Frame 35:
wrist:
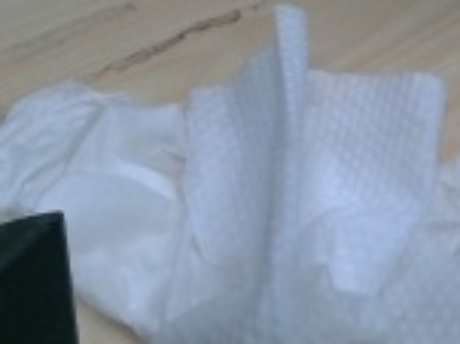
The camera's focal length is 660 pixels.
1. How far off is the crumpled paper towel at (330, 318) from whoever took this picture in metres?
0.138m
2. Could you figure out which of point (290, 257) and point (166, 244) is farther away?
point (166, 244)
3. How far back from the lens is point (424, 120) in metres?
0.169m
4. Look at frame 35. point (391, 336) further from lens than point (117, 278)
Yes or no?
no
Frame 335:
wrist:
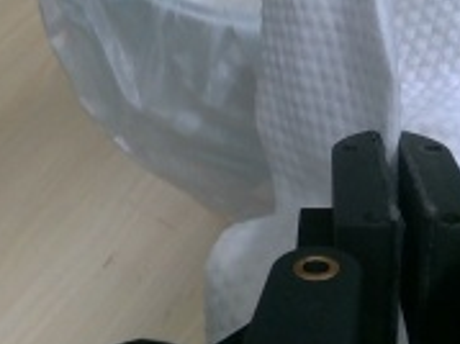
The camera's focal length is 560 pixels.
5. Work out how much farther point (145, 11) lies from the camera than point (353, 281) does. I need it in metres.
0.145m
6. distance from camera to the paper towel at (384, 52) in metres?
0.108m
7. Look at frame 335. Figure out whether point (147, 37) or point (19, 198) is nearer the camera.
point (147, 37)
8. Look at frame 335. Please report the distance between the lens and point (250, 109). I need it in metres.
0.220m
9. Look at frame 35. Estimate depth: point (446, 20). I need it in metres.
0.222m
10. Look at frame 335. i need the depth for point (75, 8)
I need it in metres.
0.229m
